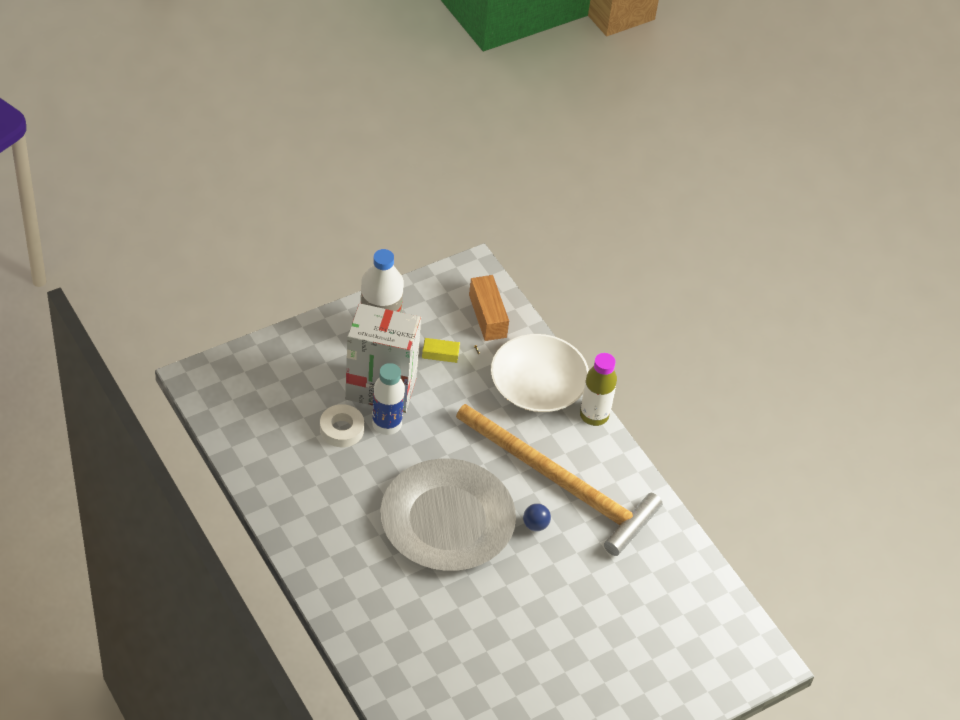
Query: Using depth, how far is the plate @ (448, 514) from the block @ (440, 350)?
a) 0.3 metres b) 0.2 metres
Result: a
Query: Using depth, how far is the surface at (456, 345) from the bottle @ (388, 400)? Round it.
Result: 0.2 metres
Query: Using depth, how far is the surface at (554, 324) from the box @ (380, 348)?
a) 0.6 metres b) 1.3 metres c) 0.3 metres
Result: b
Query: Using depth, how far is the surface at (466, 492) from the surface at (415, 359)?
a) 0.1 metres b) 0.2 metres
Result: b
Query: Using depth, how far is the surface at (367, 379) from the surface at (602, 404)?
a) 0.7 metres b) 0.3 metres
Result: b
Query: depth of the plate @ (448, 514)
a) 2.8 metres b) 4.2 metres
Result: a
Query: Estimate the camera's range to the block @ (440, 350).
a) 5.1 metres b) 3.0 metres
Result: b
